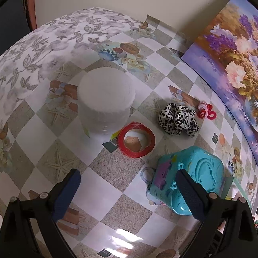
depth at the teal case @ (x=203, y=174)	11.0 centimeters
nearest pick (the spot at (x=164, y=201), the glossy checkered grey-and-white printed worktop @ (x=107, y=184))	the spot at (x=164, y=201)
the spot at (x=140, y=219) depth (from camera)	15.9 centimeters
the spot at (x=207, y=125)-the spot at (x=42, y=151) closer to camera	the spot at (x=42, y=151)
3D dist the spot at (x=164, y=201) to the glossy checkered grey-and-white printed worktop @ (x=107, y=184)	8.6 centimeters
